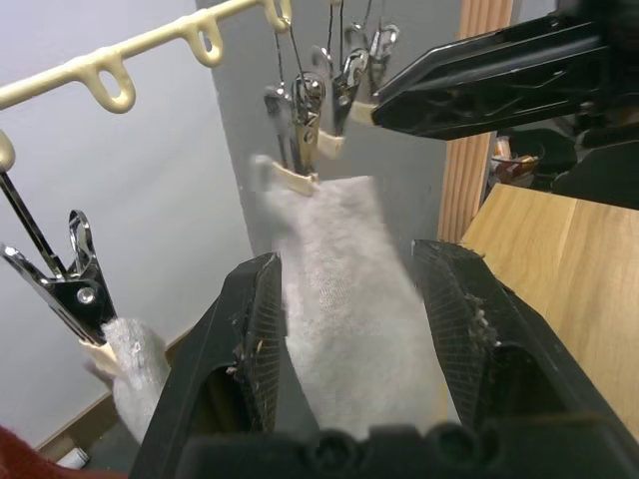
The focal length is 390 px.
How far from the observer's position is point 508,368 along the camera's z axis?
0.213 ft

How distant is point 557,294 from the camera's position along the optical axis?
348mm

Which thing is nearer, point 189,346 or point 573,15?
point 189,346

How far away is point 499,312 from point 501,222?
0.41 meters

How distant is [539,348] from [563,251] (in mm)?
392

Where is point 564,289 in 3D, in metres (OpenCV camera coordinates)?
(0.220, 0.050, 0.353)

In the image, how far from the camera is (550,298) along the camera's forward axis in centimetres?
34.6

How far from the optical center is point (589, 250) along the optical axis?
393 millimetres

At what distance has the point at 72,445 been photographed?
0.92 m

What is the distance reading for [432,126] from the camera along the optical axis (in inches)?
5.31

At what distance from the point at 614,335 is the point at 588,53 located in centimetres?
28.9

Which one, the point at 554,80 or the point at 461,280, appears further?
the point at 554,80

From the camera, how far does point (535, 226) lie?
435 mm

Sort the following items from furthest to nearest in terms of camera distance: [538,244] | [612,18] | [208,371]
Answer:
[538,244], [612,18], [208,371]

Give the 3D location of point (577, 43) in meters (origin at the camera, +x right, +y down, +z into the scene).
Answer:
(0.071, -0.053, 0.108)

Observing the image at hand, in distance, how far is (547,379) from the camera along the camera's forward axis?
0.06 meters

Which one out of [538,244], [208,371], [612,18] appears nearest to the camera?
[208,371]

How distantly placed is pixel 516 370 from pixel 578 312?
32.8 centimetres

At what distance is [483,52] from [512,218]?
0.37 meters

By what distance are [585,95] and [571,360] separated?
89 millimetres

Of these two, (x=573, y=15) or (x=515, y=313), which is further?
(x=573, y=15)

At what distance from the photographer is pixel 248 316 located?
72 millimetres

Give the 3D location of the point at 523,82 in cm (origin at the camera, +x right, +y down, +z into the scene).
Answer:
(5.9, -4.5, 11.5)
